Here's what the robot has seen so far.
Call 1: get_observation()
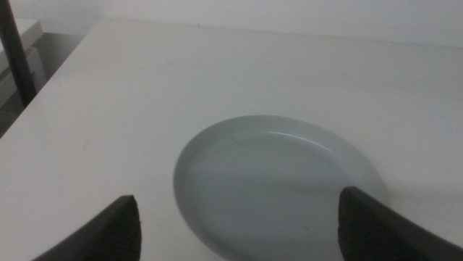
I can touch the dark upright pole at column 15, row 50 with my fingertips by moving 24.9 centimetres left, 1.7 centimetres up and 28.4 centimetres forward.
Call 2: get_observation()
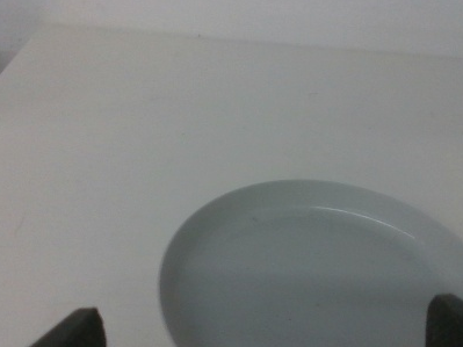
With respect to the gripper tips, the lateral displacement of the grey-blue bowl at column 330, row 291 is 3.8 centimetres right.
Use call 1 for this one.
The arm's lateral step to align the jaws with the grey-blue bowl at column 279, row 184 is 3.9 centimetres right.
